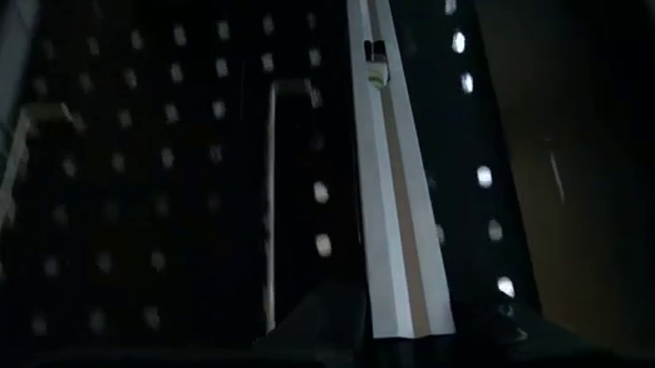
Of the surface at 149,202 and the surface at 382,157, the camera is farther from the surface at 149,202.
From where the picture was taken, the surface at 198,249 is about 0.240 metres away.
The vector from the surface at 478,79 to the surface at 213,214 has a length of 0.185 metres.
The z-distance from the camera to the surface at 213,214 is 0.247 metres.
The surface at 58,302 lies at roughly 0.239 metres from the camera.
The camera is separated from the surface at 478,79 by 0.256 metres.
